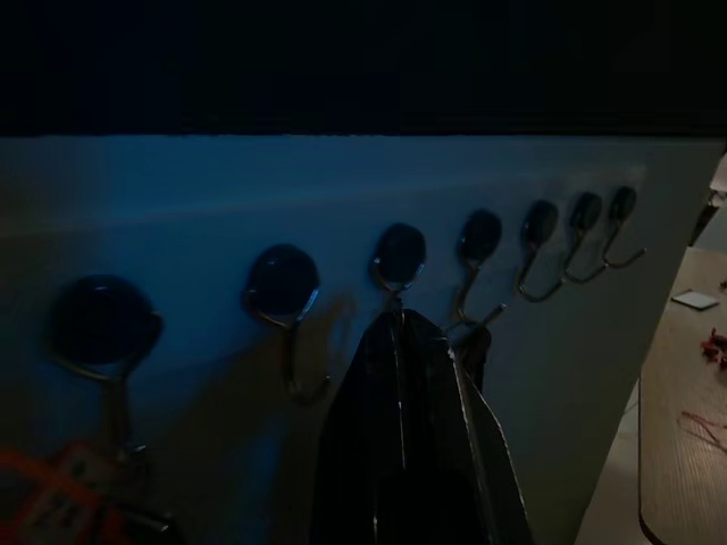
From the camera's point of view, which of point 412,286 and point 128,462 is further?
point 412,286

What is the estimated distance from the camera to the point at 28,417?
8.3 cm

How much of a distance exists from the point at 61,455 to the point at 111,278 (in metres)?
0.035

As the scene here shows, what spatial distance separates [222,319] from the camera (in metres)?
0.104

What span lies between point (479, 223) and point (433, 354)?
8.5 centimetres

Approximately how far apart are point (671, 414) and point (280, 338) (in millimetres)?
593

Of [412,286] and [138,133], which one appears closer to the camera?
[138,133]

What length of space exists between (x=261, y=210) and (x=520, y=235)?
0.119 metres

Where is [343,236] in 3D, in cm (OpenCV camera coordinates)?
(-0.5, -1.1, 12.1)

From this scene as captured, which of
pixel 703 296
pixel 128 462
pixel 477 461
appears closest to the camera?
pixel 477 461

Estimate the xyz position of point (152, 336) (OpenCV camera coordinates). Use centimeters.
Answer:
(-4.3, 1.2, 9.2)

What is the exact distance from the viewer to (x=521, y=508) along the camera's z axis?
0.064 meters

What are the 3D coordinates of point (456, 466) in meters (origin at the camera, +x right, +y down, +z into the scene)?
(0.014, 0.028, 0.066)

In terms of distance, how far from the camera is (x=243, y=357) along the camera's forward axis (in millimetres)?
110

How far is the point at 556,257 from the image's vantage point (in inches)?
8.31

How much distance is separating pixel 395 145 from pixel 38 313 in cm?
9.3

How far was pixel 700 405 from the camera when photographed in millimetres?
557

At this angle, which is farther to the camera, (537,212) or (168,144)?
(537,212)

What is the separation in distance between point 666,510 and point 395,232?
450mm

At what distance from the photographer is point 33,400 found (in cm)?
8.2

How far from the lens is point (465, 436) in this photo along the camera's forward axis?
0.232 ft

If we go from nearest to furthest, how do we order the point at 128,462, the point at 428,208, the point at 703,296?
the point at 128,462, the point at 428,208, the point at 703,296

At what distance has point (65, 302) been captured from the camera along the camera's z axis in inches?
3.22
